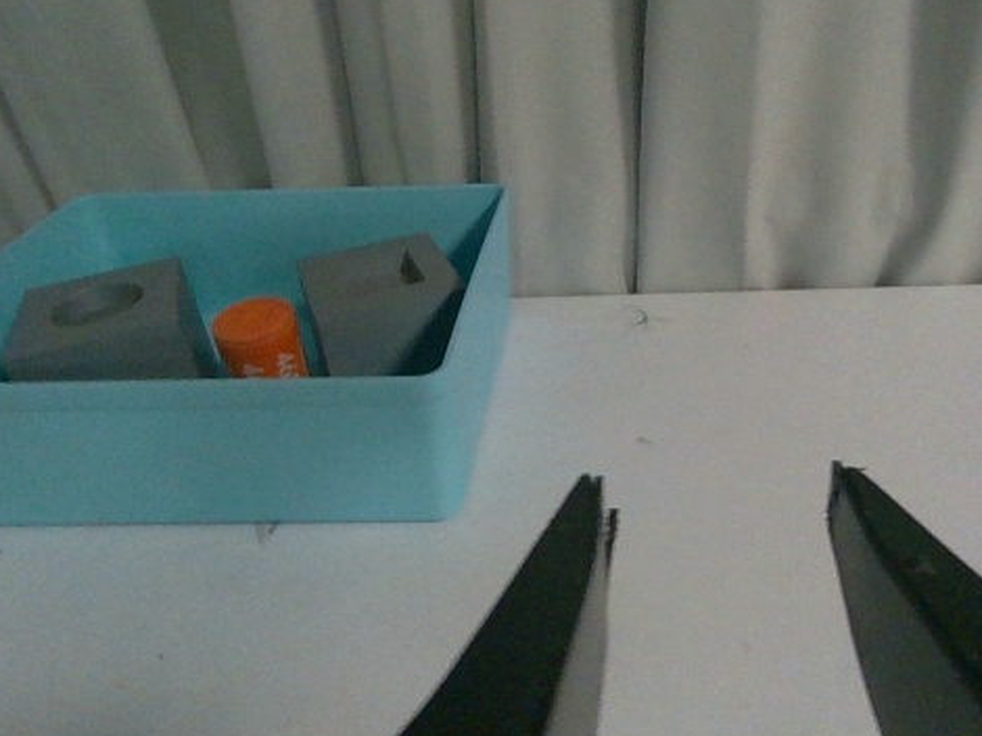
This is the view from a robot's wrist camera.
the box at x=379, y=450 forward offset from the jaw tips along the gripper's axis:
0.25 metres.
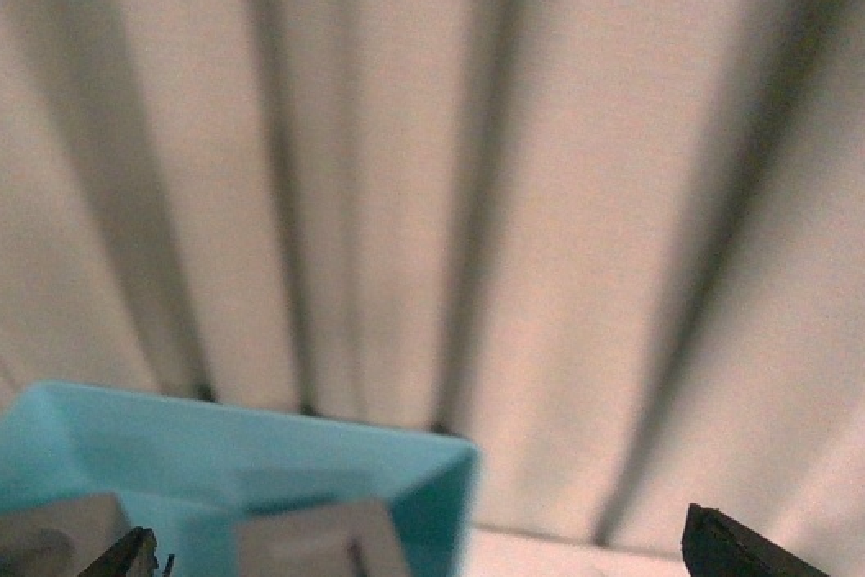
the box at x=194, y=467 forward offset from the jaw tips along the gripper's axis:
0.29 metres.
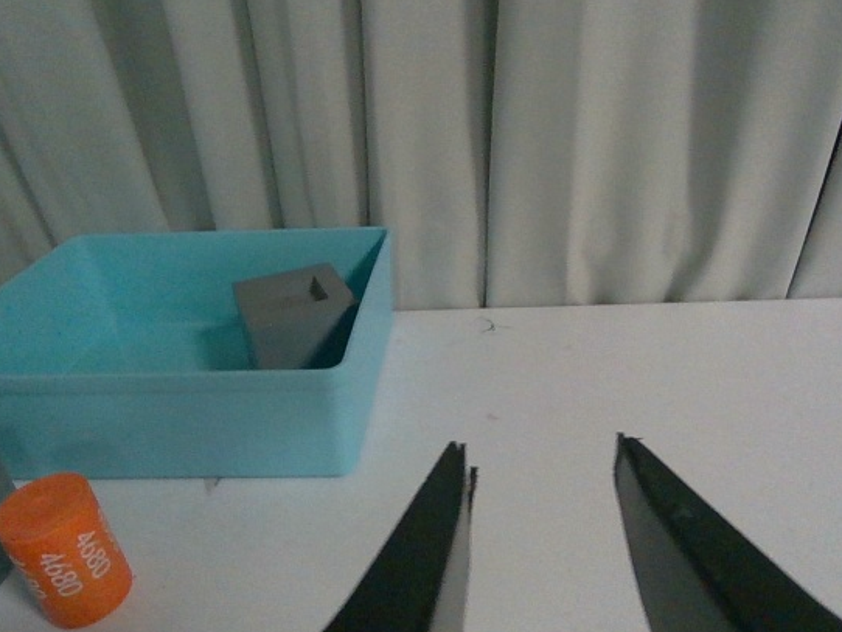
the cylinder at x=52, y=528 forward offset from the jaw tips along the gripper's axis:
0.14 metres.
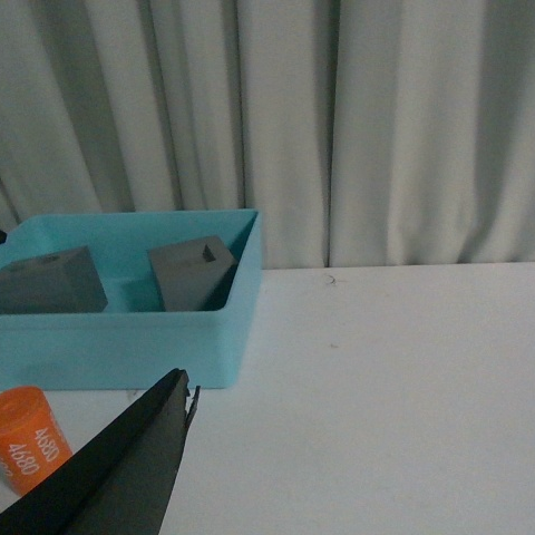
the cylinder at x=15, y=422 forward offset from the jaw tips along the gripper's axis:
0.15 metres.
